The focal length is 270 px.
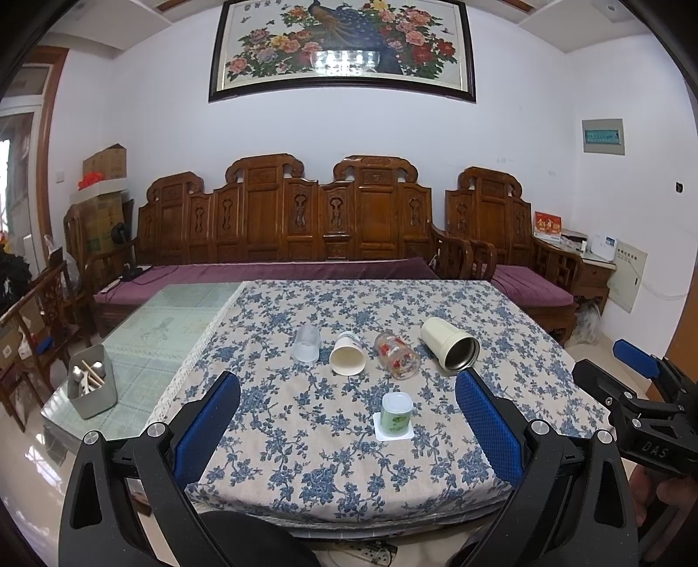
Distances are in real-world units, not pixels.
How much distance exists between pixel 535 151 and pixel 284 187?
1856 millimetres

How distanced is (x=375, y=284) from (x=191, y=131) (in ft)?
5.556

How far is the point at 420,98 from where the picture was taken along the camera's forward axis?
1.349 metres

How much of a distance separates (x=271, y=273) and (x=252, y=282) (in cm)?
43.5

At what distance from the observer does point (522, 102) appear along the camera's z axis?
50.72 inches

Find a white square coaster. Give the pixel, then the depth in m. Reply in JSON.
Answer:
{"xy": [381, 435], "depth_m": 0.389}

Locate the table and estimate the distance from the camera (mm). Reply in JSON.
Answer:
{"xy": [331, 479], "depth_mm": 313}

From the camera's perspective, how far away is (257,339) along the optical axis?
2.072 feet

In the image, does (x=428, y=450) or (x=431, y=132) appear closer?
(x=428, y=450)

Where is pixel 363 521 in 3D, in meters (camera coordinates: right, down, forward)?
(0.021, 0.320, 0.281)

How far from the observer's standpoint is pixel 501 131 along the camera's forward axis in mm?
1402

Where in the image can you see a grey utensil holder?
(92, 385)

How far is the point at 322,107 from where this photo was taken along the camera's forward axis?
1380 mm

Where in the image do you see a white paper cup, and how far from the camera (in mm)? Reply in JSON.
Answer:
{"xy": [346, 358], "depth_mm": 519}

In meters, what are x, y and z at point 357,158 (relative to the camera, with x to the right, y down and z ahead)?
(0.055, -0.852, 1.496)

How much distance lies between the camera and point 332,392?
47.9 cm

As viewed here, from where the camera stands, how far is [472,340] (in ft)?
1.701

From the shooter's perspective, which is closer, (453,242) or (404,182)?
(453,242)

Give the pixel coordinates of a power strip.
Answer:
(371, 552)

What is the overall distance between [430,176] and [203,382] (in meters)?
1.663

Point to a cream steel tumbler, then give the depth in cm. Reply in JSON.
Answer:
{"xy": [449, 344], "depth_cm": 49.6}

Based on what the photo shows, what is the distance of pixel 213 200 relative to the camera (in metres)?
1.537

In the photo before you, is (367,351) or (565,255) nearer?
(367,351)
